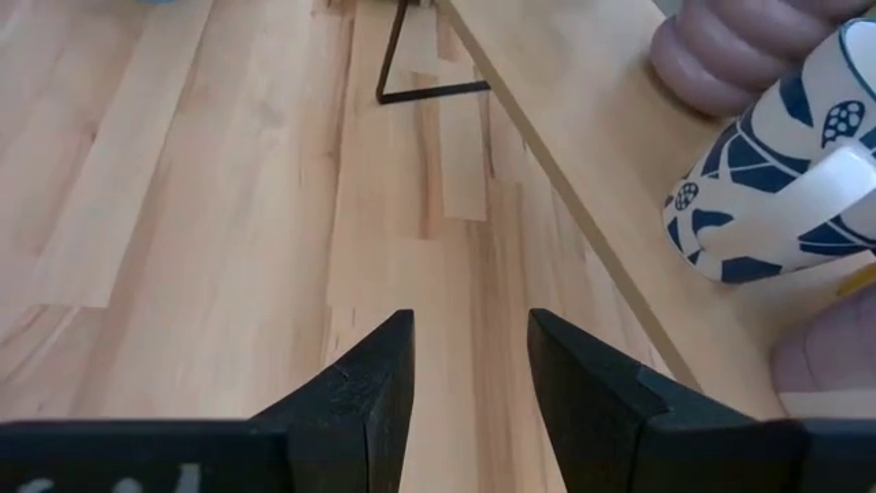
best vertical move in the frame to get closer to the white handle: up
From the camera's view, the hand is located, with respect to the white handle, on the left.
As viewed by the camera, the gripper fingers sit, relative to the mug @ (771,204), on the left.
